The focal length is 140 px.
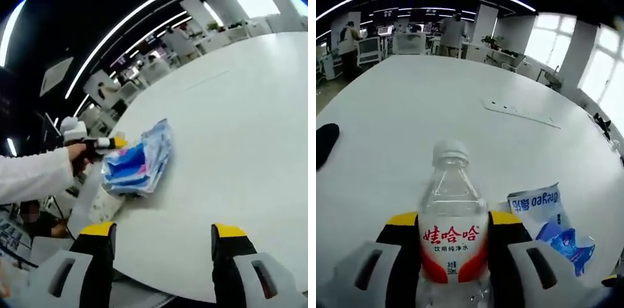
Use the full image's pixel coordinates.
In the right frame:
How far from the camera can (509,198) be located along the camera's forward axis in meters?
0.159

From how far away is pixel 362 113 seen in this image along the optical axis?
207 mm

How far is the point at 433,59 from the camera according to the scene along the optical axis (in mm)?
571

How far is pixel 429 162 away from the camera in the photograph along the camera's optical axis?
18.3 centimetres

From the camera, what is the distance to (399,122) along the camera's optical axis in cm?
21.8

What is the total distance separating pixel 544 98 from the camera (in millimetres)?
566

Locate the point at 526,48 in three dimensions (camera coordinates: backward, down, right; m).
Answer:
(-3.050, -3.345, 1.943)

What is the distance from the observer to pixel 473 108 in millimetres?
302

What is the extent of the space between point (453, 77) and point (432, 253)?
481 mm

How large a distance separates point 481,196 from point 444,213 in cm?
10.1

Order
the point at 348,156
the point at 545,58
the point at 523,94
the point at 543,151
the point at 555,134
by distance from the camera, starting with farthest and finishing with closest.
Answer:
the point at 545,58
the point at 523,94
the point at 555,134
the point at 543,151
the point at 348,156

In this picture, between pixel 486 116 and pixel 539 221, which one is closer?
pixel 539 221

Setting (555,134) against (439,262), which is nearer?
(439,262)

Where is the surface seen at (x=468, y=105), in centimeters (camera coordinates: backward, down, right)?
(-30.4, -11.2, -0.2)

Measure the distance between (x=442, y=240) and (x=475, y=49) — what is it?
319.9 cm

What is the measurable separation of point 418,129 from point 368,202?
0.144 m

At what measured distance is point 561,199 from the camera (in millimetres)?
200
